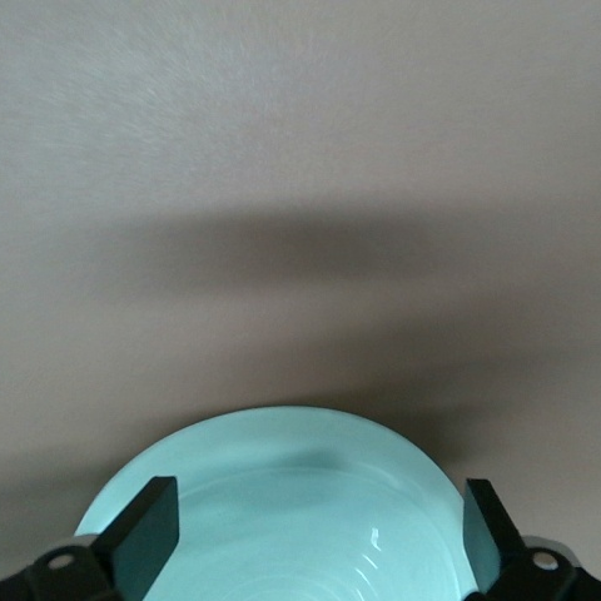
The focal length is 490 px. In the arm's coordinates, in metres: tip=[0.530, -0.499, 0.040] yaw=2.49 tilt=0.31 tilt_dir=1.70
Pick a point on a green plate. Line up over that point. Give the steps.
Green plate: pixel (311, 501)
Where the gripper would land: (311, 447)
Error right in the image ≈ -0.002 m
Error up in the image ≈ -0.024 m
Image right, in the arm's axes = (cos(yaw), sin(yaw)) = (cos(2.49), sin(2.49)) = (-0.795, 0.606)
Image up, in the arm's axes = (-sin(yaw), cos(yaw)) = (-0.606, -0.795)
Move = error right × image right + error up × image up = -0.002 × (-0.795, 0.606) + (-0.024) × (-0.606, -0.795) = (0.016, 0.018) m
Target = tip + move = (0.530, -0.499) + (0.016, 0.018) = (0.546, -0.481) m
Distance to move = √(0.016² + 0.018²) = 0.024 m
Lined up before moving (within 0.02 m)? 0.024 ≥ 0.02, so no
